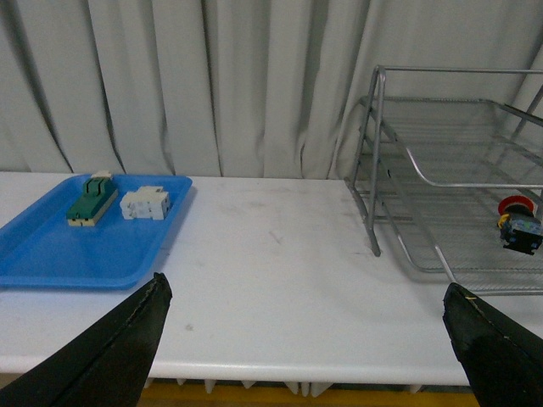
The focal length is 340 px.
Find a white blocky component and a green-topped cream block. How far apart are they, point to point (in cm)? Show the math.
White blocky component: at (145, 203), depth ~ 58.5 cm
Green-topped cream block: at (92, 201), depth ~ 59.8 cm
Offset in the image plane ~ 9.9 cm
Depth offset = 59.8 - 58.5 = 1.3 cm
Distance = sqrt(offset in the image plane**2 + depth offset**2) = sqrt(9.9**2 + 1.3**2) = 10.0 cm
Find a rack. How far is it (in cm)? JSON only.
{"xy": [375, 160], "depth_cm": 53.8}
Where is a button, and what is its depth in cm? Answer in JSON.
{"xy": [517, 225], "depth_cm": 39.0}
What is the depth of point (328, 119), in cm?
67.3
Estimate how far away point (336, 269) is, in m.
0.505
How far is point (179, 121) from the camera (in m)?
0.673
